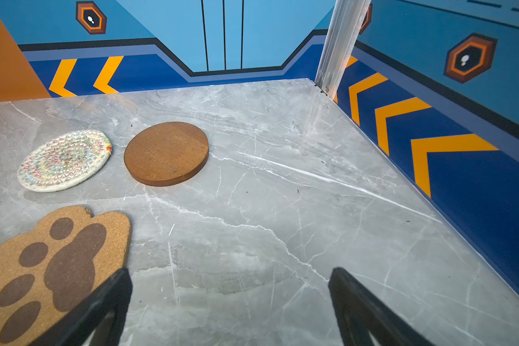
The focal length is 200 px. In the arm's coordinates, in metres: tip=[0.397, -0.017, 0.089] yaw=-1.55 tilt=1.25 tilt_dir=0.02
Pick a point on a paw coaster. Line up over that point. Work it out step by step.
Paw coaster: at (51, 262)
Spot straight below the gripper: (231, 313)
Offset right in the picture ≈ -0.156 m
Offset up in the picture ≈ 0.035 m
Picture right, in the arm's axes = (cos(yaw), sin(yaw)) = (cos(-1.55), sin(-1.55)) = (0.021, -1.000)
Picture up, in the arm's axes = (-sin(yaw), cos(yaw)) = (1.000, 0.021)
Move = offset right · picture right + offset up · picture up = -0.156 · (0.021, -1.000) + 0.035 · (1.000, 0.021) = (0.032, 0.157) m
Target = tip + move = (0.397, -0.017) + (0.032, 0.157) = (0.429, 0.140) m
Length of the move = √(0.032² + 0.157²) = 0.160 m
Lined up before the move (within 0.02 m)? 0.160 ≥ 0.02, so no
